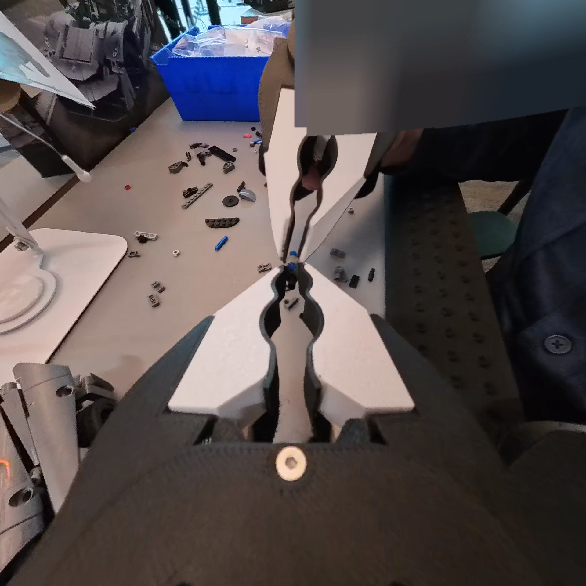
**Question:** Quick one: depth of pixel (517, 320)? Don't use digits.
**Answer:** two hundred eighteen millimetres

**Question:** Which one's further back, pixel (134, 334) or pixel (57, 108)?
**Answer:** pixel (57, 108)

**Question:** Would you say pixel (105, 59) sits under 200 millimetres away from the camera? Reply YES or NO.
**Answer:** NO

**Question:** quick q: pixel (193, 129) farther from cam than pixel (178, 334)? Reply YES or NO.
**Answer:** YES

**Question:** What depth does the camera see pixel (278, 408) at? Don't use digits.
**Answer:** two hundred ten millimetres

**Question:** What's the length of the vector from pixel (193, 129) to pixel (178, 334)? Don't use digits.
**Answer:** four hundred fifty-six millimetres

